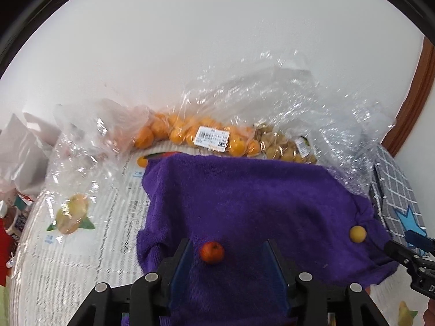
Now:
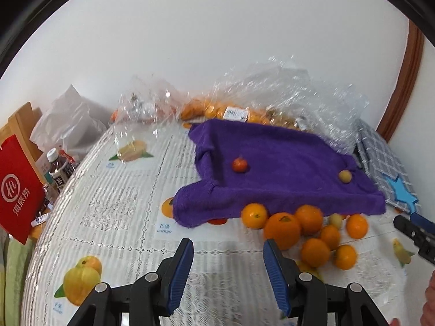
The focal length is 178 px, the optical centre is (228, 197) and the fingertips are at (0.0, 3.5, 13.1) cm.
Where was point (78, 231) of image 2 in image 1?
out of view
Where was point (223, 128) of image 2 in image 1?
[191, 170]
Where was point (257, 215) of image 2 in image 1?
out of view
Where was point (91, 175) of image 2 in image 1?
[33, 254]
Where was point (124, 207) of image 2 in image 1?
[68, 316]
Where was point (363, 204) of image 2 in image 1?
[377, 275]
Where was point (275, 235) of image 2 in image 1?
out of view
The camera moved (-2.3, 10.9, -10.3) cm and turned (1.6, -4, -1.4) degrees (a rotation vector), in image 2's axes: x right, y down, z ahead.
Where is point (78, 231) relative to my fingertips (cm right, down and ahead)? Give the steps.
Same point in image 1: out of view, so can't triangulate
Estimated depth ≈ 16.6 cm
Right of the camera ≈ -19.5 cm
Down from the camera ≈ 4.4 cm
Offset = (right, down, depth) - fingertips = (-19.5, 4.4, 16.6) - (0.0, 3.5, 13.1) = (-19.5, 0.9, 3.5) cm
Between the fingers? no
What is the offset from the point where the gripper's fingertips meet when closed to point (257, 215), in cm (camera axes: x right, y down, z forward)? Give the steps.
Same point in image 1: out of view, so can't triangulate
Estimated depth ≈ 19.3 cm
Right of the camera = (x - centre x) * depth / focal length = (257 - 228) * 19.3 / 178 = 3.1 cm
Down from the camera = (y - centre y) * depth / focal length = (215 - 197) * 19.3 / 178 = 2.0 cm
Offset = (right, down, depth) - fingertips = (3.1, 2.0, 19.3) - (0.0, 3.5, 13.1) = (3.1, -1.5, 6.2) cm
Between the fingers? no
